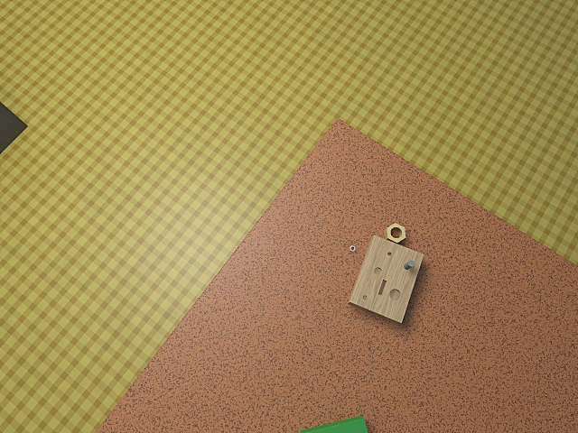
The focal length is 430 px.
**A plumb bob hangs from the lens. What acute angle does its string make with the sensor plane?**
72 degrees

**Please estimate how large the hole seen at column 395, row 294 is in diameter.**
1.9 cm

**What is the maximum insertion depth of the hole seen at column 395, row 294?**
0.7 cm

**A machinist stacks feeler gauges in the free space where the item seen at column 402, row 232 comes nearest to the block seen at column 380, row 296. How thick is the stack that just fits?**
0.6 cm

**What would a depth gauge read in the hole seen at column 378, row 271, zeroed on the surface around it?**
0.5 cm

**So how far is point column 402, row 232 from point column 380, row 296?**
12.5 cm

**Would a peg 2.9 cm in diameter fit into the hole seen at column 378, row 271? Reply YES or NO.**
NO

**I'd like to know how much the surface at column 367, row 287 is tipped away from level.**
0 degrees

